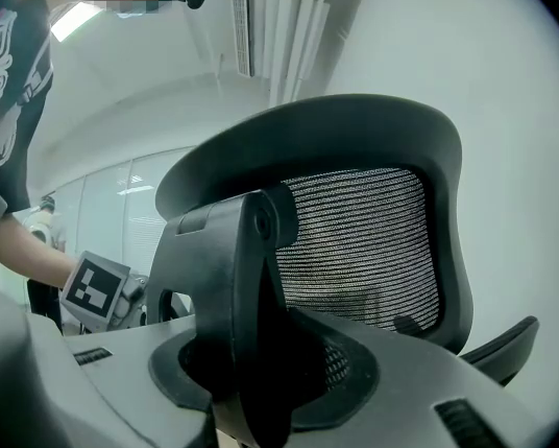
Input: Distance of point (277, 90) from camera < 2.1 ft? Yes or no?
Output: no
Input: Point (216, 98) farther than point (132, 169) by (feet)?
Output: about 0.8 ft
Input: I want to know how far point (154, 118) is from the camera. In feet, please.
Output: about 5.3 ft
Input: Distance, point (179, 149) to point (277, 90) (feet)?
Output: about 4.4 ft
